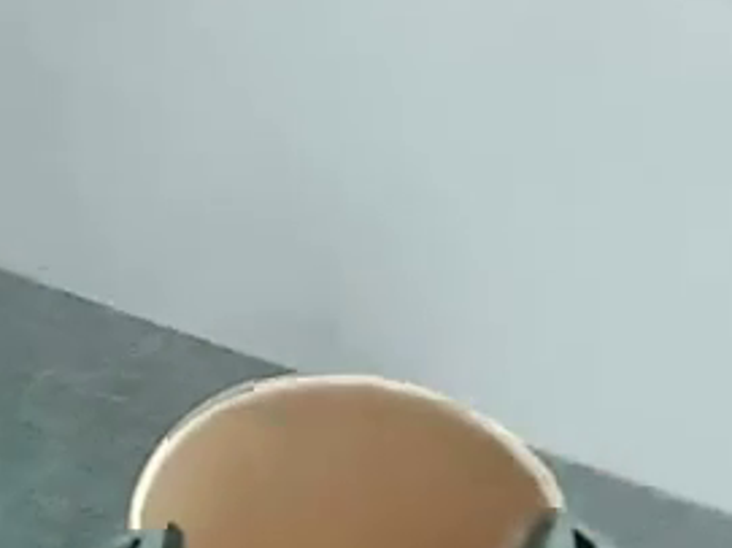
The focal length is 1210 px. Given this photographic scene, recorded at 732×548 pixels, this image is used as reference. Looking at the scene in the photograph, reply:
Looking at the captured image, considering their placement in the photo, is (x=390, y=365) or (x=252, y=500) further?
(x=390, y=365)

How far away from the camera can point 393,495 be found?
0.797 feet

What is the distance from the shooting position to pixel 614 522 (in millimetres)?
482

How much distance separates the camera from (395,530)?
0.810ft

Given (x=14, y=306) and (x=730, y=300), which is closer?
(x=730, y=300)

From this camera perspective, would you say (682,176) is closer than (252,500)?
No

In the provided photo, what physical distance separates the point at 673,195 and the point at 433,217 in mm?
98

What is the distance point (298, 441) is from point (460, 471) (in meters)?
0.032

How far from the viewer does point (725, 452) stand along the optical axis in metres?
0.494

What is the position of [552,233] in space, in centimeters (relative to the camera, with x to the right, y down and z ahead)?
(7.4, -1.6, 48.9)

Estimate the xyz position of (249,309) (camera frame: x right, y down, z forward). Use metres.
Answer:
(-0.055, 0.017, 0.573)

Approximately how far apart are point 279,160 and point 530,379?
14.3cm

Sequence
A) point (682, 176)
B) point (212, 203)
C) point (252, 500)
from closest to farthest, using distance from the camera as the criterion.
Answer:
point (252, 500) < point (682, 176) < point (212, 203)

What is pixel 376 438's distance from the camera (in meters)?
0.237

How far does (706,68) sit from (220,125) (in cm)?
20.9

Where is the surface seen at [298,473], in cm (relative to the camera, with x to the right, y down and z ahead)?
(-1.3, 4.0, 24.1)

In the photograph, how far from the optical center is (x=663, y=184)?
0.461 m

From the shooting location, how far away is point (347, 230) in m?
0.531

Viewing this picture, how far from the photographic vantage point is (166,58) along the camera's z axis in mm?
536

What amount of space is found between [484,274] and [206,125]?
0.141 meters

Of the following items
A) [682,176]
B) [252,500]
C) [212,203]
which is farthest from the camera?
[212,203]

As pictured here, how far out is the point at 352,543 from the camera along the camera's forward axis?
252 millimetres

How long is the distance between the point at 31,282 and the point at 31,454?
140 mm
